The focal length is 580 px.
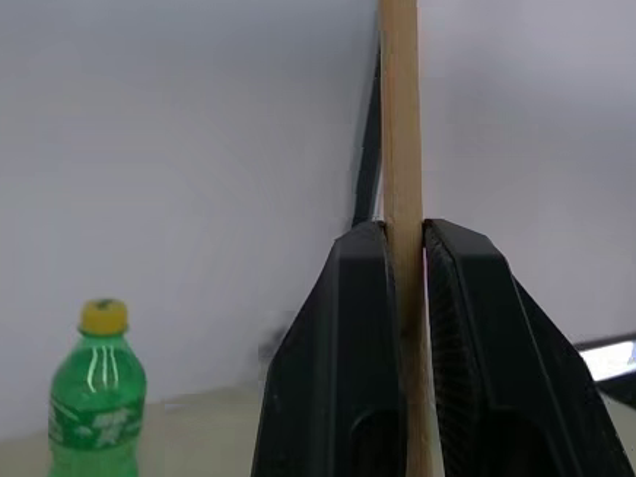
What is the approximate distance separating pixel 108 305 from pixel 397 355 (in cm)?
37.7

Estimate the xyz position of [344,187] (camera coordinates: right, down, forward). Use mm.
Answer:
(41, -77, 866)

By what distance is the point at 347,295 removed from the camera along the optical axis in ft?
0.231

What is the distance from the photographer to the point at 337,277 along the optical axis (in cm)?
7.3

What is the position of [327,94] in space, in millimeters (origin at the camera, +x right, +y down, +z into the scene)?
(14, -206, 812)

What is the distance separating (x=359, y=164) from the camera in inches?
34.04

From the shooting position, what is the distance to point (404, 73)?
0.097 meters

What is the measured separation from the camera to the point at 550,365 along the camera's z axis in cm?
6.4

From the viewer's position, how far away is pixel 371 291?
0.071 m

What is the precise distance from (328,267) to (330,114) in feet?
2.520

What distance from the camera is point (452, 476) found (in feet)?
0.238

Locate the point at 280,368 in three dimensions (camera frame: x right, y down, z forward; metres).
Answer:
(-0.004, 0.015, 0.067)

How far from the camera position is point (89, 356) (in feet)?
1.291

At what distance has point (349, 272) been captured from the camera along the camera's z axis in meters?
0.074

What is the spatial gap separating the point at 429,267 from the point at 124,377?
36.2cm

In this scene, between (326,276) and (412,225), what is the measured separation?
25 mm
